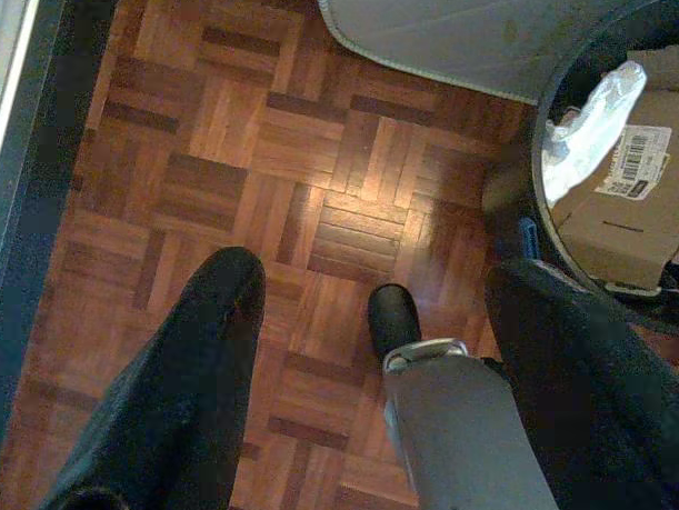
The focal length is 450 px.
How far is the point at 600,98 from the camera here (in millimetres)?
419

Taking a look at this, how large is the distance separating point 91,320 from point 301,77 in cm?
47.1

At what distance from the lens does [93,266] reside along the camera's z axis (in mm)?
669

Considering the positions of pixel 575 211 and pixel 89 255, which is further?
pixel 89 255

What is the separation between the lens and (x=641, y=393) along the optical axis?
59 mm

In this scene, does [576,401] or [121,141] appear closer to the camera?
[576,401]

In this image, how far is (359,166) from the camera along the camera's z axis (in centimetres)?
65.3

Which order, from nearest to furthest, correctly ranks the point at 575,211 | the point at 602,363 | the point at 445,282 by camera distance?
1. the point at 602,363
2. the point at 575,211
3. the point at 445,282

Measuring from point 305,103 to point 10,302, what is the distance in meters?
0.493

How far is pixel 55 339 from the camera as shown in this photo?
67.1cm

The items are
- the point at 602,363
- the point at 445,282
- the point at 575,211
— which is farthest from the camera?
the point at 445,282

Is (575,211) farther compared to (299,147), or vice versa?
(299,147)

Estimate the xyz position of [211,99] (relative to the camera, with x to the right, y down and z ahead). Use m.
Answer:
(-0.188, -0.228, 0.664)

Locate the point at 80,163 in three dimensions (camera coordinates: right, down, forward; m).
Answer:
(-0.386, -0.136, 0.676)

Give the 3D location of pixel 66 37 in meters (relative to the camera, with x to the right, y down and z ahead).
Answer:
(-0.369, -0.294, 0.610)

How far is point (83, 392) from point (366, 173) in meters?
0.521

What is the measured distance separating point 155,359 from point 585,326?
0.064 m

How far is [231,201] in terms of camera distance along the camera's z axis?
660mm

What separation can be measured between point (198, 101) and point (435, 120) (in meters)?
0.346

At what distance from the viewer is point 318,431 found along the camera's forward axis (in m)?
0.650

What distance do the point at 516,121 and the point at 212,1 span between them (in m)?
0.476

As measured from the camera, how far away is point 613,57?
42.4 cm

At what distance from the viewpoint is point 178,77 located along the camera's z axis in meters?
0.667
